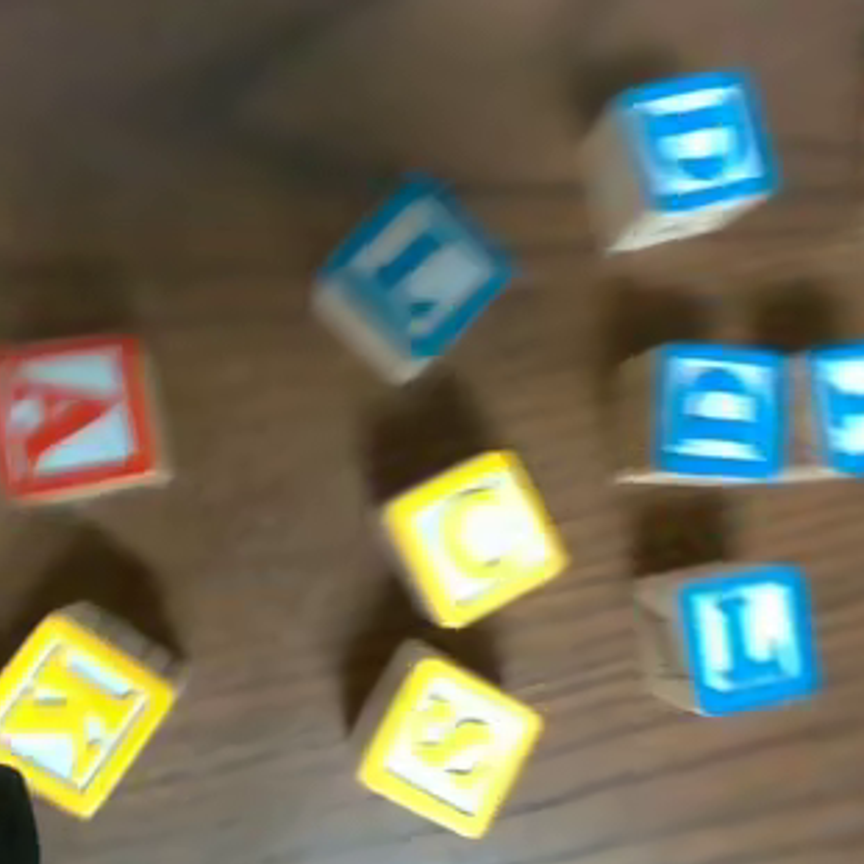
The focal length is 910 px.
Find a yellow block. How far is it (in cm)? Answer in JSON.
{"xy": [70, 712], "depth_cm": 17.6}
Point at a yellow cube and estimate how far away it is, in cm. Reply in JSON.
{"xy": [470, 529], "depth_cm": 19.4}
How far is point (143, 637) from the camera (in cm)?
20.4
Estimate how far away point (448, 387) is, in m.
0.225
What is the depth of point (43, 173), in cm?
20.7
